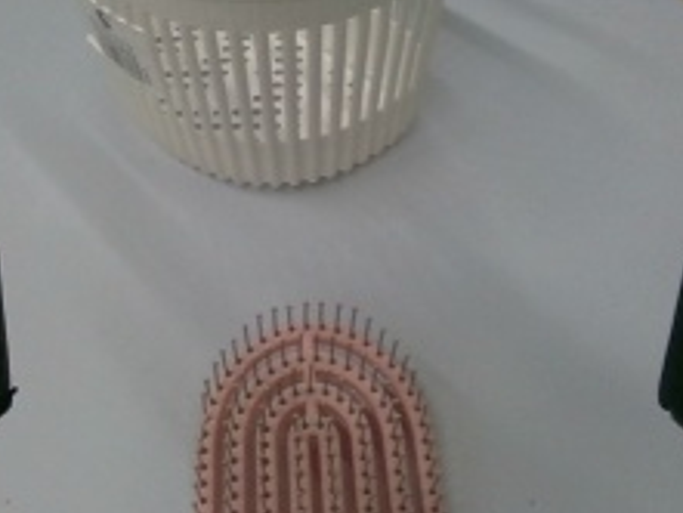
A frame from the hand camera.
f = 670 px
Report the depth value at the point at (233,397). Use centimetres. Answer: 21.2 cm
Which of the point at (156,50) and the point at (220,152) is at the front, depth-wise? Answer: the point at (156,50)
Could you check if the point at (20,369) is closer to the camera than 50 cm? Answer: yes
